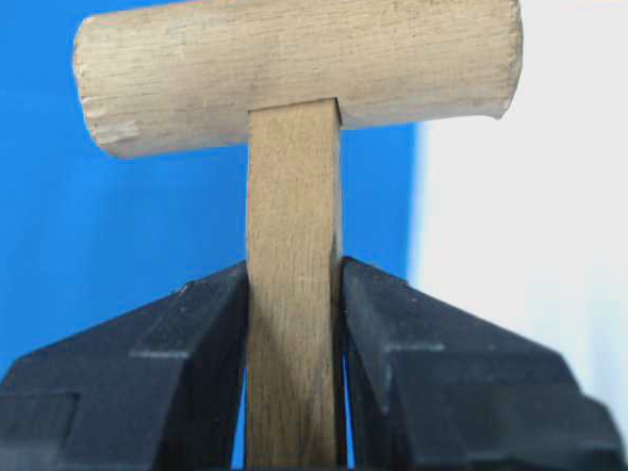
**Figure out whether the spot at [330, 445] or the spot at [521, 302] is nearer the camera.**
the spot at [330, 445]

**How much is the distance from the spot at [370, 157] to the spot at [313, 323]? Roughly is fine.**
22 cm

**In this picture, how far from the camera is the spot at [313, 323]? Roughly is fine.**
13 cm

**From the camera, how far is the spot at [440, 45]? Roughly is fine.**
15 cm

**Between the spot at [521, 302] and the spot at [87, 288], what's the distance? Roughly is fine.**
19 cm

